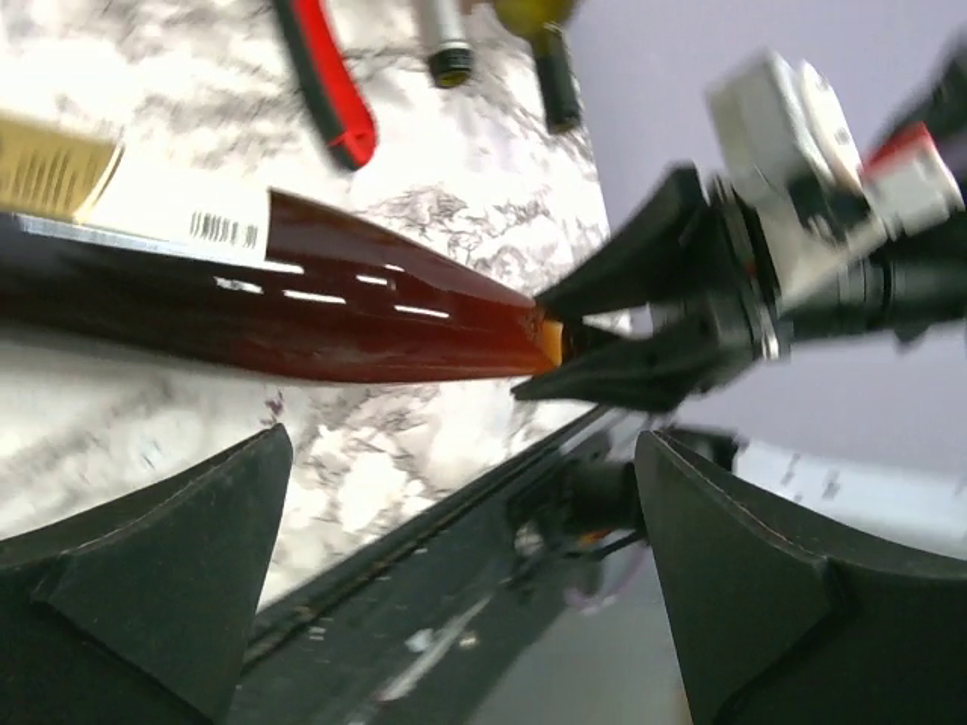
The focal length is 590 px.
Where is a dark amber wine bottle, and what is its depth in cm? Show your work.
Pixel: (269, 283)
Edges: (257, 371), (293, 196)
Apparent size = sqrt((293 - 257)^2 + (371 - 196)^2) = 179 px
Physical size ≈ 6.6 cm
Distance = focal length * physical size / apparent size = 590 * 6.6 / 179 = 21.8 cm
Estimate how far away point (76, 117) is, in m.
0.253
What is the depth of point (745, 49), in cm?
64.3
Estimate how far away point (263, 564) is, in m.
0.130
